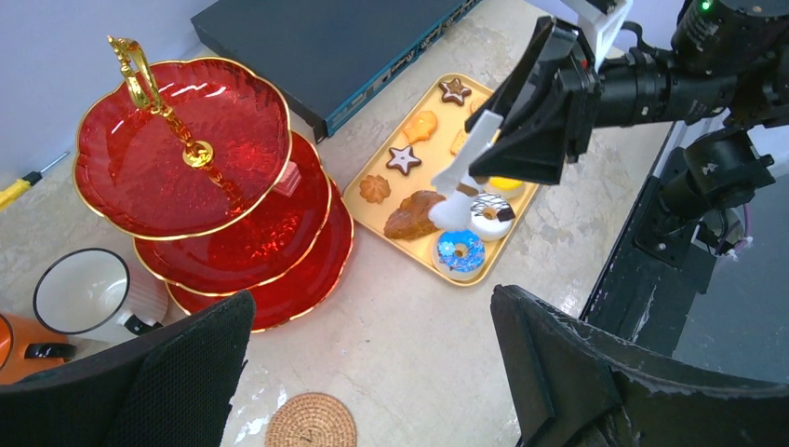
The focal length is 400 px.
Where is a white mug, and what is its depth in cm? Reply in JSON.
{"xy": [85, 293], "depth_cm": 45.3}
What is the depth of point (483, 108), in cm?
36.4
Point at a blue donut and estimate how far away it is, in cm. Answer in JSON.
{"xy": [458, 252], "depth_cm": 51.3}
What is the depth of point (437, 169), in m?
0.583
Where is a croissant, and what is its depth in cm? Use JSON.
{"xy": [414, 214], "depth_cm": 53.3}
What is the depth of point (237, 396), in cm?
45.5
